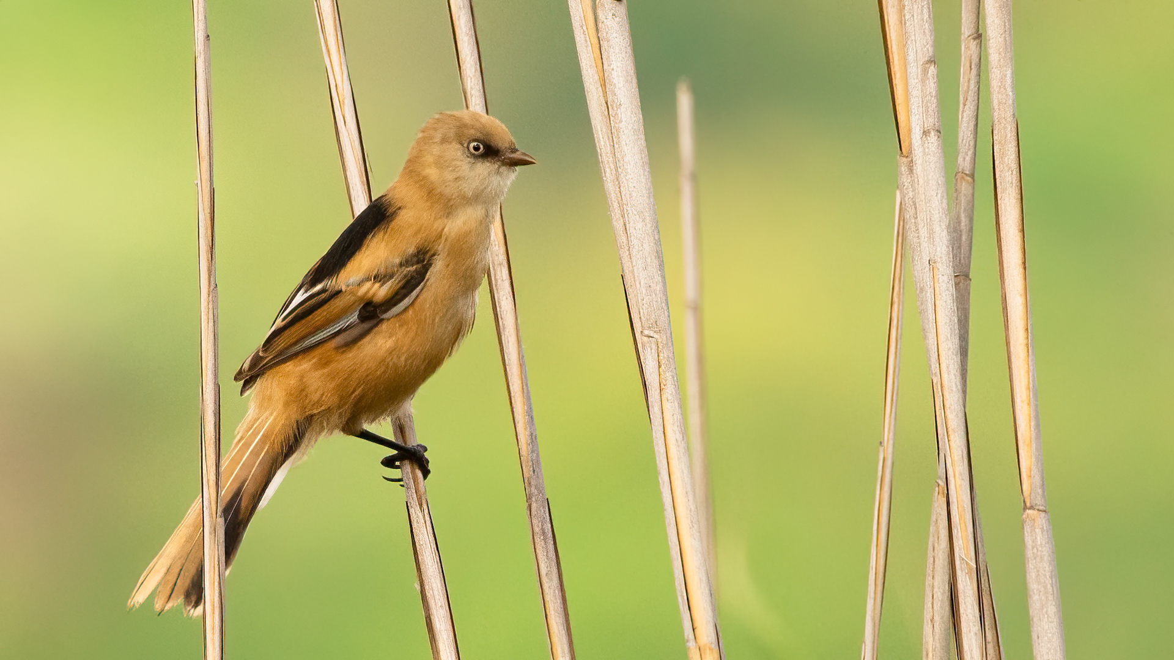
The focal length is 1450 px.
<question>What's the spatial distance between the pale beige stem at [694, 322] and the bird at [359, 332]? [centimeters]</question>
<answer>8.1 cm.</answer>
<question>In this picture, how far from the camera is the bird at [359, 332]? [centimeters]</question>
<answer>35.2 cm.</answer>
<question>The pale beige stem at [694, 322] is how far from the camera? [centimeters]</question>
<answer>35.3 cm.</answer>
